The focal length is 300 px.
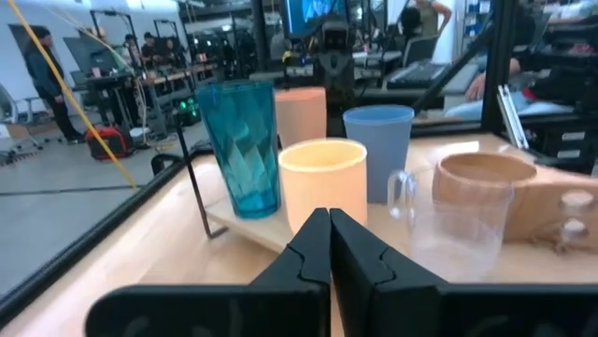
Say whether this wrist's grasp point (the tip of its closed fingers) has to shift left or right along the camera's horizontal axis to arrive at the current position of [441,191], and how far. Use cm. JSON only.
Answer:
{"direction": "right", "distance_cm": 12.2}

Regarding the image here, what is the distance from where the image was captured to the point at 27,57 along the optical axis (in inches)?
155.84

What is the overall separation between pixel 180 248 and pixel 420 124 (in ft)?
2.09

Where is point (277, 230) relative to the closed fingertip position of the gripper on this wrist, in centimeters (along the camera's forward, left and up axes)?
(23.1, 3.6, -4.7)

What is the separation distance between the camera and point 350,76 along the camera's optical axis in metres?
0.53

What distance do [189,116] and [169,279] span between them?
503.8 cm

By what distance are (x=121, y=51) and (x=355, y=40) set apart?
4.38 m

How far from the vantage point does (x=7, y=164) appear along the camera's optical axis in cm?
397.7

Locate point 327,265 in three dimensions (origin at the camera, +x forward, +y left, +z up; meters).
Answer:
(0.066, -0.006, -0.020)

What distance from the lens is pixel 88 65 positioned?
3.75 meters

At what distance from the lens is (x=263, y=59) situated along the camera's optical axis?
118.3 centimetres

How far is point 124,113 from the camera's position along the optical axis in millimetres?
4010

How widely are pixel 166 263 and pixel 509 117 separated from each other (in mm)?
692

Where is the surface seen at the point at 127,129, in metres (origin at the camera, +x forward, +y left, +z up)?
(3.968, 2.296, 0.552)

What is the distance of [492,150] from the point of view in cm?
60.6

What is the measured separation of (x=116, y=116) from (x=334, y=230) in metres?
4.70

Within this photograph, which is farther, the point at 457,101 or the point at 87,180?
the point at 87,180

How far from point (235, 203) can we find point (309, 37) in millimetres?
354

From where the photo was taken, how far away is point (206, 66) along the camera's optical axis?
4.54 m

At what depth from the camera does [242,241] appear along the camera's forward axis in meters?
0.41

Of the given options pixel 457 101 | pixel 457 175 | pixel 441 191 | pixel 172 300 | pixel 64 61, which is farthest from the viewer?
pixel 64 61

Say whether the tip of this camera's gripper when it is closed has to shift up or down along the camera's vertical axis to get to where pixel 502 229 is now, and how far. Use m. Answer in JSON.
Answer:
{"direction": "down", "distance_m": 0.030}

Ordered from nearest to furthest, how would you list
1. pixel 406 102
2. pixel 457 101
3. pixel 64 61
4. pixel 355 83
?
pixel 355 83
pixel 457 101
pixel 406 102
pixel 64 61

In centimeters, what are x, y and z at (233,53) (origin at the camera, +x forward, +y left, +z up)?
(452.1, 102.4, 176.1)

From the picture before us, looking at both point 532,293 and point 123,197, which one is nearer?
point 532,293

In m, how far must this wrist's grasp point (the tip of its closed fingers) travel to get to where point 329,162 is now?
0.23

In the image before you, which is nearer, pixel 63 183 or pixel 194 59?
pixel 63 183
